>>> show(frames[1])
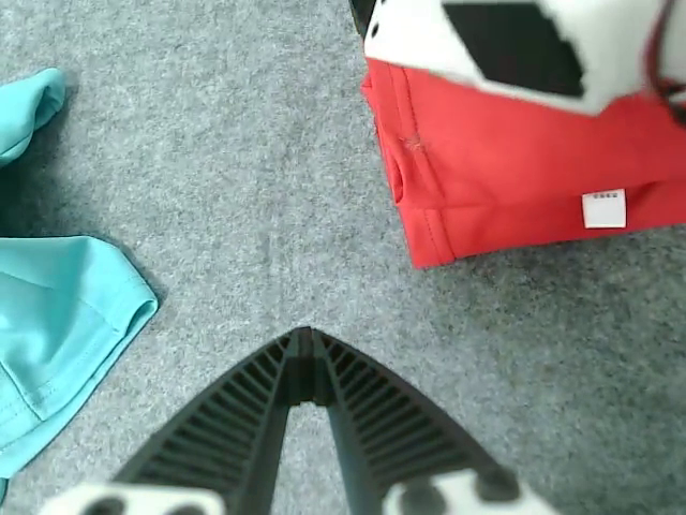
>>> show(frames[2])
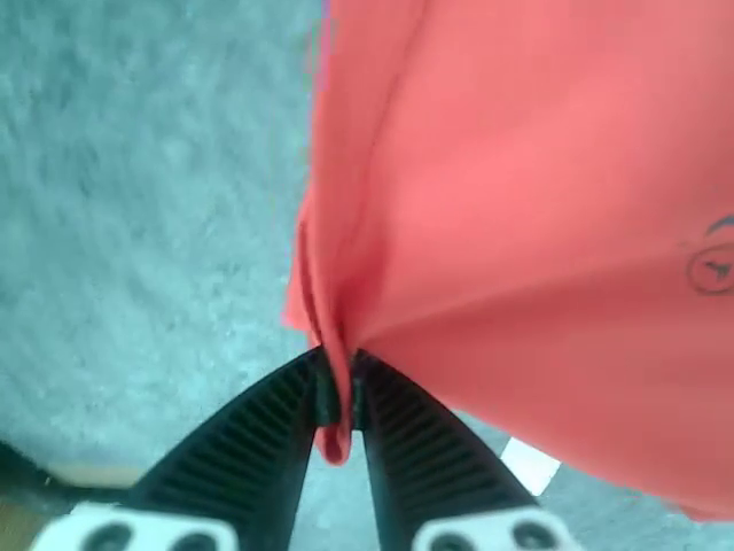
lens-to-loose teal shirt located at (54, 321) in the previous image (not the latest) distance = 25.8 cm
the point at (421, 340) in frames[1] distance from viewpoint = 22.5 cm
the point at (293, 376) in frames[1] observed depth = 11.7 cm
